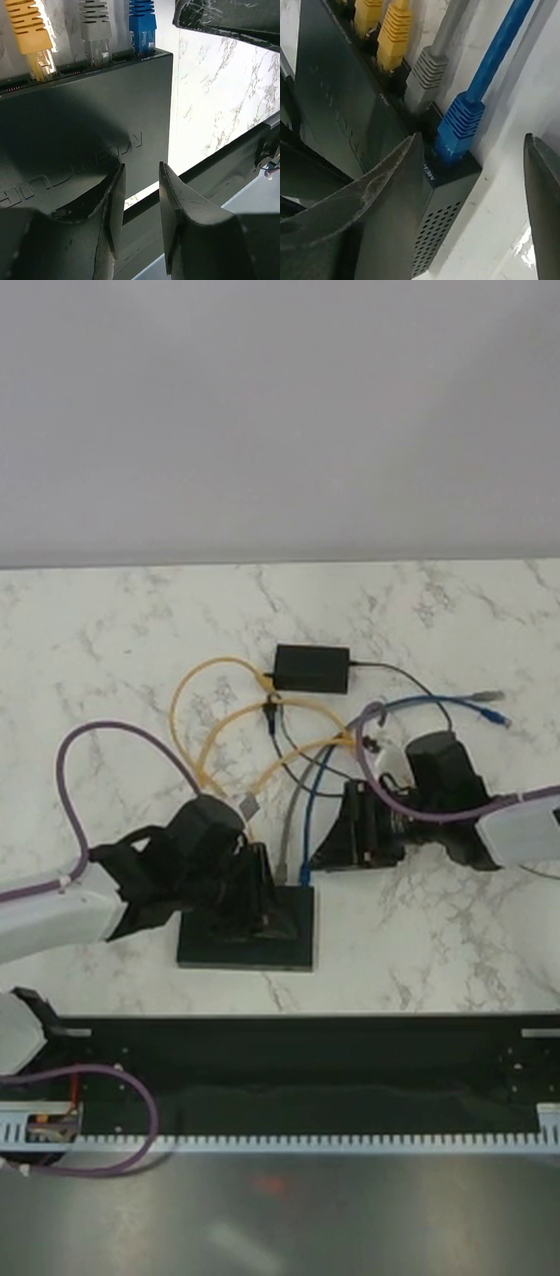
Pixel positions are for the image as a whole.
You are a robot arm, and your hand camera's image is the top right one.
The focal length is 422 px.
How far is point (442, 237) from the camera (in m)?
0.214
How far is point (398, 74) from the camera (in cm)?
20.6
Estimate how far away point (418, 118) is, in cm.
18.9
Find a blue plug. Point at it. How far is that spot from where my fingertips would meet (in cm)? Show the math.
Where the fingertips would meet: pixel (473, 147), depth: about 14.9 cm
Blue plug: pixel (459, 128), depth: about 16.1 cm
Forward = object depth - fingertip depth = 16.1 - 14.9 = 1.2 cm
Right of the fingertips: about -0.5 cm
Down from the fingertips: about -0.5 cm
Distance = sqrt(forward^2 + right^2 + down^2) = sqrt(1.2^2 + (-0.5)^2 + (-0.5)^2) = 1.4 cm
